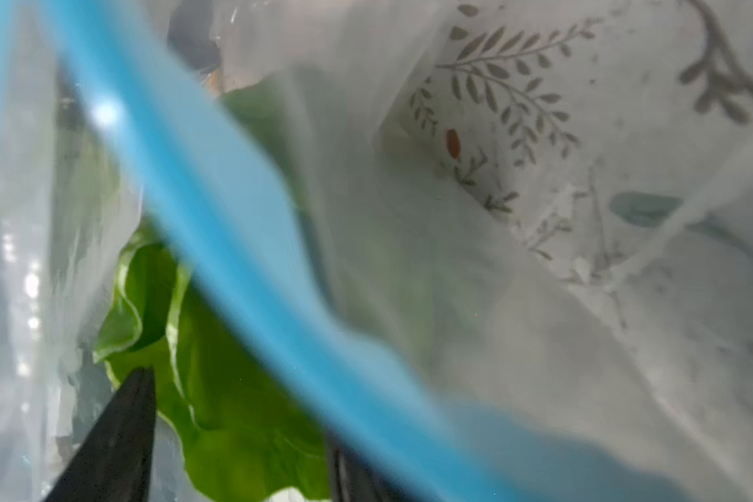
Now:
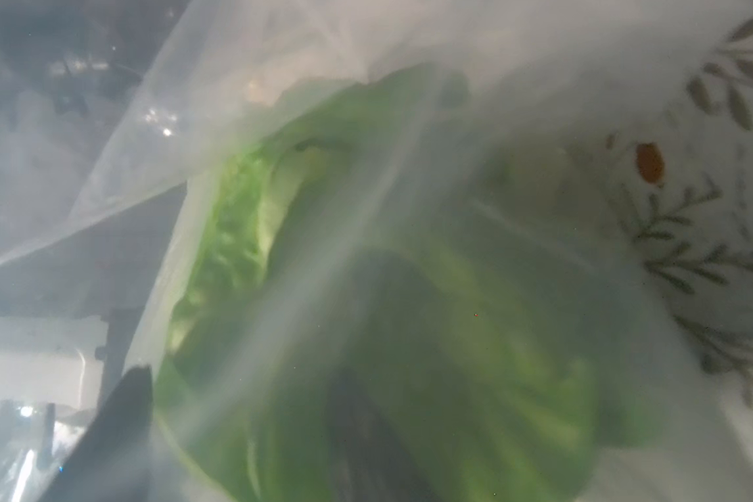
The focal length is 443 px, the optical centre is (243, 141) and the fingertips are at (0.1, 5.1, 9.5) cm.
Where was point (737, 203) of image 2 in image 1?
[494, 164]
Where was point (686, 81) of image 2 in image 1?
[465, 81]
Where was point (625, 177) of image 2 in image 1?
[442, 154]
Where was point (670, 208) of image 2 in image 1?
[465, 174]
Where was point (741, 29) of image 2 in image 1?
[487, 43]
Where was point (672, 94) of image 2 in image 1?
[460, 91]
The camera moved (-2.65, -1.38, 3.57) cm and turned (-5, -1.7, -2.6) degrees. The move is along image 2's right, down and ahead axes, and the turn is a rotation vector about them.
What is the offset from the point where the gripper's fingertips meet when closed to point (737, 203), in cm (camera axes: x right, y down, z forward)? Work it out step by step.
In image 1: (494, 164)
Lens distortion: small
Corrected for the turn = (494, 164) rotated by (5, 1.7, 2.6) degrees = (511, 137)
Parallax in x = 511 - 737 = -226 px
Pixels from centre = 511 - 243 = 268 px
Depth = (focal length * move right - pixels from centre * move ahead) / parallax = (443 * (-2.65) - 268 * 3.57) / (-226) = (-1173.95 - 956.76) / (-226) = -2130.71 / (-226) = 9.4 cm
Right of the camera: about 10.6 cm
Down from the camera: about 1.2 cm
From the fingertips = (right, down, depth) - fingertips = (10.6, 1.2, 9.4) - (0.1, 5.1, 9.5) = (10.5, -3.9, -0.1) cm
Would the fingertips close on that exact spot? no
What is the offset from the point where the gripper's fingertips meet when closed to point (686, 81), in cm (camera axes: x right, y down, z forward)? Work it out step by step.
In image 1: (465, 81)
Lens distortion: small
Corrected for the turn = (465, 81) rotated by (5, 1.7, 2.6) degrees = (489, 51)
Parallax in x = 489 - 686 = -197 px
Pixels from centre = 489 - 243 = 246 px
Depth = (focal length * move right - pixels from centre * move ahead) / parallax = (443 * (-2.65) - 246 * 3.57) / (-197) = (-1173.95 - 878.22) / (-197) = -2052.17 / (-197) = 10.4 cm
Right of the camera = (x - centre x) * depth / focal length = (686 - 243) * 10.4 / 443 = 10.4 cm
Down from the camera = (y - centre y) * depth / focal length = (81 - 141) * 10.4 / 443 = -1.4 cm
From the fingertips = (right, down, depth) - fingertips = (10.4, -1.4, 10.4) - (0.1, 5.1, 9.5) = (10.3, -6.5, 0.9) cm
Would the fingertips close on that exact spot? no
